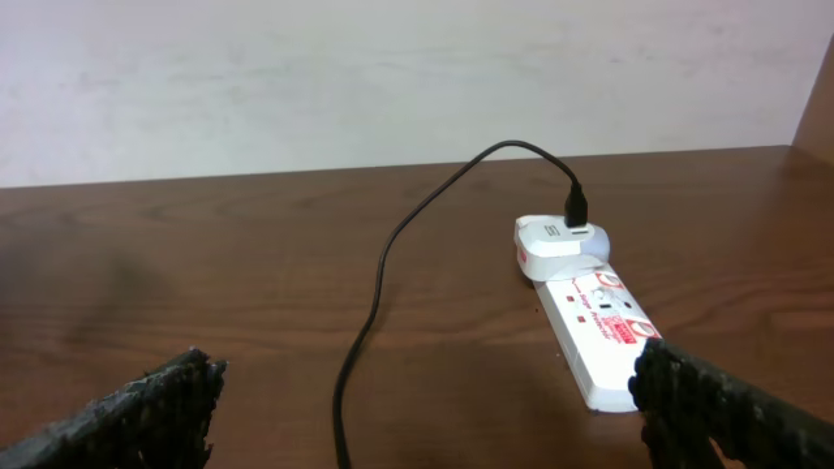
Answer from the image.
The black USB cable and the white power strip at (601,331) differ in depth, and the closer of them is the white power strip.
